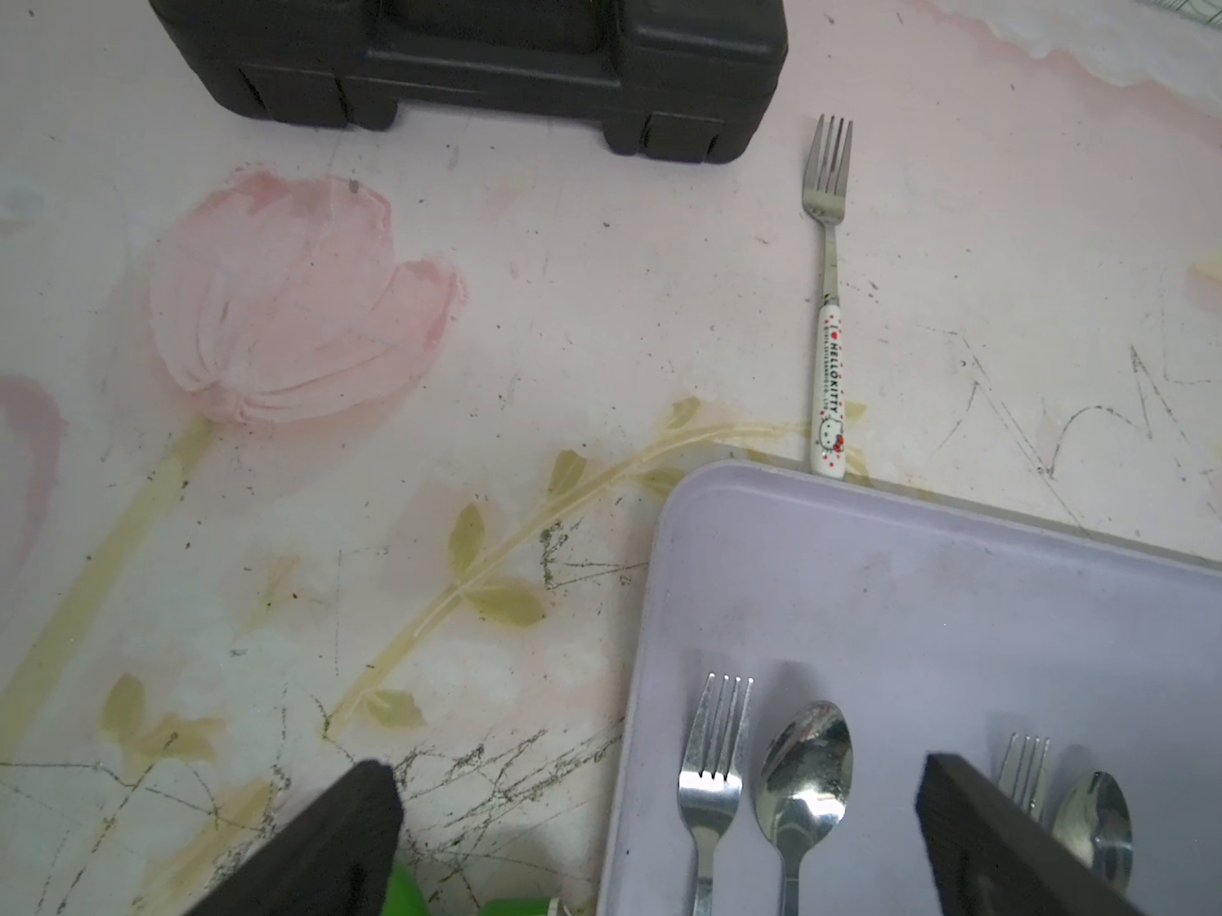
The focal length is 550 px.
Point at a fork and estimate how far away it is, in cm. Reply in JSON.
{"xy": [834, 131], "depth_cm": 29.9}
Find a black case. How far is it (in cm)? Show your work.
Position in the image: (671, 73)
Edge pixels: (202, 81), (776, 81)
Span in the image = 776 - 202 = 574 px
Physical span ≈ 22.5 cm
Depth = focal length · physical span / span in the image = 550 · 22.5 / 574 = 21.6 cm
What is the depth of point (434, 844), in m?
0.186
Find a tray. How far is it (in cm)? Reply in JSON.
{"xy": [971, 627], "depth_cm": 24.2}
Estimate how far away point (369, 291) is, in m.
0.228
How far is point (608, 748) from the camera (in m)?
0.204
